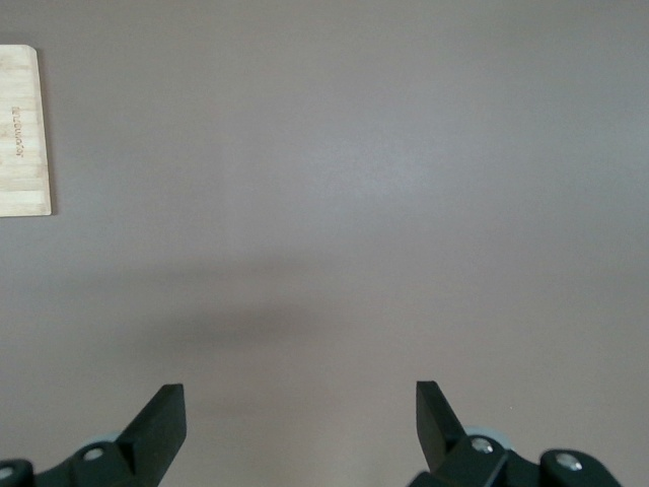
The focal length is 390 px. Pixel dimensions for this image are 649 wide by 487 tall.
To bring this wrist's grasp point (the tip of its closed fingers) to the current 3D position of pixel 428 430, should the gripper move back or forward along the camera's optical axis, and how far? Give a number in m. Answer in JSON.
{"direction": "back", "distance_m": 0.027}

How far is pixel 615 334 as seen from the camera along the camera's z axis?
0.622 m

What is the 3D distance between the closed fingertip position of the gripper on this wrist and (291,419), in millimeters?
507

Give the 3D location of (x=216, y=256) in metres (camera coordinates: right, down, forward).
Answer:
(-0.167, 0.017, 0.593)

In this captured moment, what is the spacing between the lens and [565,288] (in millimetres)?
613

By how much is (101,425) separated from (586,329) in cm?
78.3

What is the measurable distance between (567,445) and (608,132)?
50.5 cm

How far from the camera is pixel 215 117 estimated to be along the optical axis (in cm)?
57.4

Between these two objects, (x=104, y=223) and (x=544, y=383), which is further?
(x=544, y=383)

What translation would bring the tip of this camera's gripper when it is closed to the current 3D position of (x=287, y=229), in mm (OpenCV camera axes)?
(-49, -83, 428)

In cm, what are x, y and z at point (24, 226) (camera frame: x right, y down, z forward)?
(-45.1, -2.7, 58.0)

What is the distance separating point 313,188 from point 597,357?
0.529 metres

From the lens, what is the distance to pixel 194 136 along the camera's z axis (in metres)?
0.575

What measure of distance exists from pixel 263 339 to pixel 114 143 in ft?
1.202

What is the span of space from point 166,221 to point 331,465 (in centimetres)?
46.4

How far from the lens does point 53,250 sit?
1.917 ft

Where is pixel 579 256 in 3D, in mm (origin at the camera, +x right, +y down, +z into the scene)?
(395, 17, 609)

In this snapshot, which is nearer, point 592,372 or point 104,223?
point 104,223

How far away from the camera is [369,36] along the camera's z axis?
569 millimetres

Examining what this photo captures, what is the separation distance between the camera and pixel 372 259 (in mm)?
600

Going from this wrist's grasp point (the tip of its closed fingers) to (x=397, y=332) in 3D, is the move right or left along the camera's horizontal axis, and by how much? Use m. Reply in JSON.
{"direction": "right", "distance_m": 0.120}

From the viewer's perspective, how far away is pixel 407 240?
1.965 feet

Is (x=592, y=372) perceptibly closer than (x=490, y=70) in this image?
No

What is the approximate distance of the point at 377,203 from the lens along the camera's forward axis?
592 millimetres

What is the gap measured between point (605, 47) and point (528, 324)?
433 millimetres
